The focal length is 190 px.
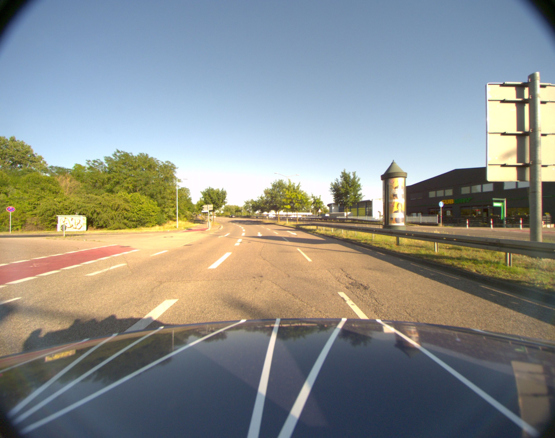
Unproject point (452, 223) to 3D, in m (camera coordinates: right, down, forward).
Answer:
(24.51, 0.36, 27.49)

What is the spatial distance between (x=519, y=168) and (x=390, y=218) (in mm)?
8392

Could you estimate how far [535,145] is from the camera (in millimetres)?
5721

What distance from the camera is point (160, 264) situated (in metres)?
7.51

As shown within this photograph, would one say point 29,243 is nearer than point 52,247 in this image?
No

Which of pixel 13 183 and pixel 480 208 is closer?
pixel 480 208

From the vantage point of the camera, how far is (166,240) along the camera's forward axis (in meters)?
15.9

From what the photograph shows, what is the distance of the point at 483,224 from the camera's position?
957 inches

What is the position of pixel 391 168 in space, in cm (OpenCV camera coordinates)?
(828, -386, 1435)

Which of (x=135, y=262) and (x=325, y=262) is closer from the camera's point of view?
(x=325, y=262)

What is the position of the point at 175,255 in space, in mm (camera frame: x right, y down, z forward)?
(-5060, 1667, 9602)

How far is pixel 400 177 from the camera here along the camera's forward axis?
45.1 feet

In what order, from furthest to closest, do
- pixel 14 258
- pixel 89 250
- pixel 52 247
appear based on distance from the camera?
1. pixel 52 247
2. pixel 89 250
3. pixel 14 258

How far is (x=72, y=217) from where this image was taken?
25.3 m

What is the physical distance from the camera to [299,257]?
323 inches

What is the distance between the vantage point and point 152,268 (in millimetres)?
6961

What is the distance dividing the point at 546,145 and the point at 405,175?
311 inches

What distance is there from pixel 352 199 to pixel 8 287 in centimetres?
3810

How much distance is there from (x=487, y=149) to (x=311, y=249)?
281 inches

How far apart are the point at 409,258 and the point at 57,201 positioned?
42.0 m

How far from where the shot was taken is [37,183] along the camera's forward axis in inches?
1120

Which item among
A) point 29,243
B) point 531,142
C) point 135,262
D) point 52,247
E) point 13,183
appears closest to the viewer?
point 531,142

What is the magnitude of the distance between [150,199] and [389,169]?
128ft
